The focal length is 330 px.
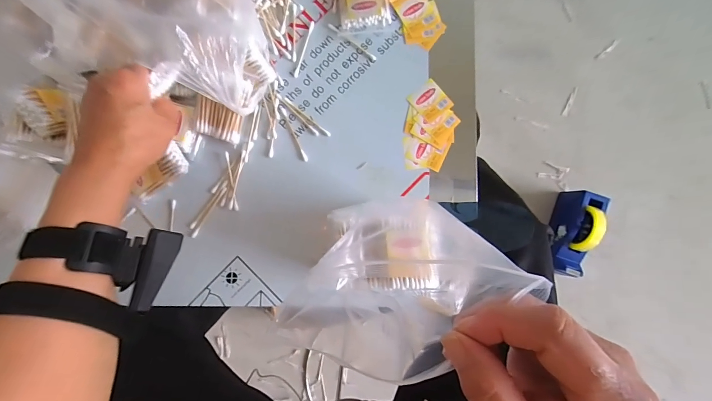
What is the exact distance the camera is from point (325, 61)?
1.318 ft

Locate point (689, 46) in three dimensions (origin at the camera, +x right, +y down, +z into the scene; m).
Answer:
(0.852, -0.392, 0.833)

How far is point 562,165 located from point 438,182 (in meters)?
0.633

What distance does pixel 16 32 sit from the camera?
1.075 ft

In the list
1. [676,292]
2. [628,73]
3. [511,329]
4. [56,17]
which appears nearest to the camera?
[511,329]

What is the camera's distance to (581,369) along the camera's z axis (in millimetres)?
130

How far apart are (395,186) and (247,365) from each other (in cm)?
69.4

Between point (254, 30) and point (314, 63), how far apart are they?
77mm

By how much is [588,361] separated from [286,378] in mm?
838

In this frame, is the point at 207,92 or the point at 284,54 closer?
the point at 207,92

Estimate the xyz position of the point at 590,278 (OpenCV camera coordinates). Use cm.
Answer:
(64.7, 21.6, 89.8)

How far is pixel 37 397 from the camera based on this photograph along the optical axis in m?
0.191

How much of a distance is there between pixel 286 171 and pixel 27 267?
23.6 cm

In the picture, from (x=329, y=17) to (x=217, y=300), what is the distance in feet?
1.215

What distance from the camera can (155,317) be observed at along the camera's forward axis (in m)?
0.417

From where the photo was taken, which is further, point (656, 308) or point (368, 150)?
point (656, 308)

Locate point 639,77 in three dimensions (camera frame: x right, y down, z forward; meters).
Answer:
(0.797, -0.344, 0.916)

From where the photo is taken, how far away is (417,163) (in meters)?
0.395

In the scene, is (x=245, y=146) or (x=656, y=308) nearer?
(x=245, y=146)

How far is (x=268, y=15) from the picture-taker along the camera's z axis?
1.303 ft

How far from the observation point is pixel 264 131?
0.397 meters

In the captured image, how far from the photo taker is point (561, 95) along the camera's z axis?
864mm

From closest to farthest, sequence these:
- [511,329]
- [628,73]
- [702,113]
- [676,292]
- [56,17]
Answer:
[511,329] < [56,17] < [676,292] < [702,113] < [628,73]
